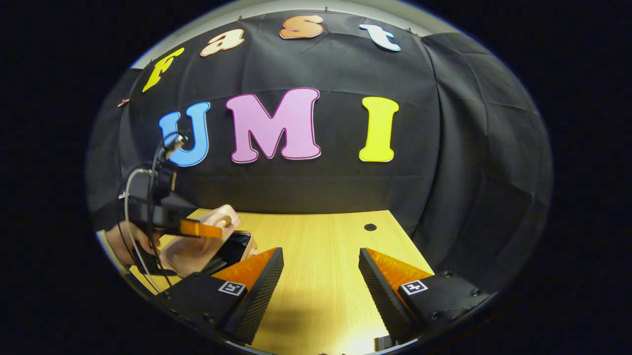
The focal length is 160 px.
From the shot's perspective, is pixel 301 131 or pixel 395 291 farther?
pixel 301 131

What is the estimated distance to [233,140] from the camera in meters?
0.553

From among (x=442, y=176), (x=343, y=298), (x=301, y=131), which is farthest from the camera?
(x=442, y=176)

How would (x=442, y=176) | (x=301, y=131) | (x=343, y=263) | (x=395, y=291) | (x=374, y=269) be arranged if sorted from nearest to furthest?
(x=395, y=291) < (x=374, y=269) < (x=343, y=263) < (x=301, y=131) < (x=442, y=176)

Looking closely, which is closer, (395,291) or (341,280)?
(395,291)

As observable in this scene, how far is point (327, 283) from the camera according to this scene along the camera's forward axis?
0.379 meters

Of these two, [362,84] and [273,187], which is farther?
[273,187]

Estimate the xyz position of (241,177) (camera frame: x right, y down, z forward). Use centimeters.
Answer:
(-32.8, -2.1, 63.9)

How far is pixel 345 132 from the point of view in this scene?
0.577 meters

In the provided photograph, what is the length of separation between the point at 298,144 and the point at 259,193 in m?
0.307

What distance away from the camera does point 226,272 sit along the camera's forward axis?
0.287 ft

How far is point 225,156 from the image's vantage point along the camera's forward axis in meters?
0.579

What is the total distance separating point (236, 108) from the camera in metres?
0.494

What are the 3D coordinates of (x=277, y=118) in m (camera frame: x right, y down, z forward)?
(-0.144, -0.268, 0.530)

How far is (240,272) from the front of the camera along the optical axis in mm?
92

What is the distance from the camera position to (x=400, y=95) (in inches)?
20.08

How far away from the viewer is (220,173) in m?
0.616

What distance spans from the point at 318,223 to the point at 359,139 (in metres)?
0.451

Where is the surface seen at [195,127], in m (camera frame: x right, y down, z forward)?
(-0.517, -0.265, 0.490)

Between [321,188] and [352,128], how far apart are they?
31.3cm

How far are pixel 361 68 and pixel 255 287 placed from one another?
74.5 centimetres

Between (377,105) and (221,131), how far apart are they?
0.638 m

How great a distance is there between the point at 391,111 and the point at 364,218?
0.568 metres
